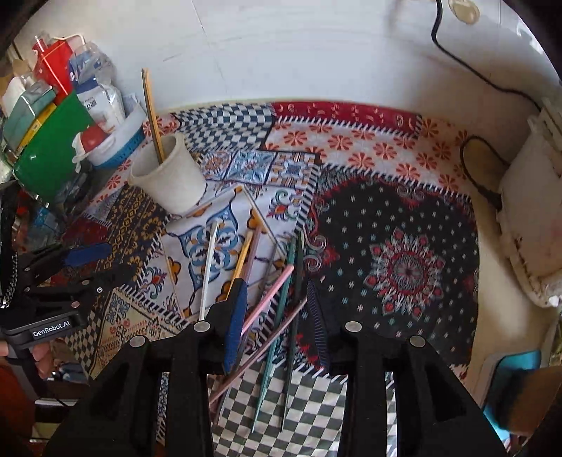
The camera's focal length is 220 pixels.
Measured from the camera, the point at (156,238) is 29.7 cm away.
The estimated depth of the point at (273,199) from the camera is 28.8 cm.
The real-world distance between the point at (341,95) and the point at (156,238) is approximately 36.7 cm.
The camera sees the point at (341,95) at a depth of 28.5 cm.
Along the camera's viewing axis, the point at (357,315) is 20.5 cm out.
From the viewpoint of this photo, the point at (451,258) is 20.3 cm away.
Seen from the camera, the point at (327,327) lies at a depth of 8.0 cm.
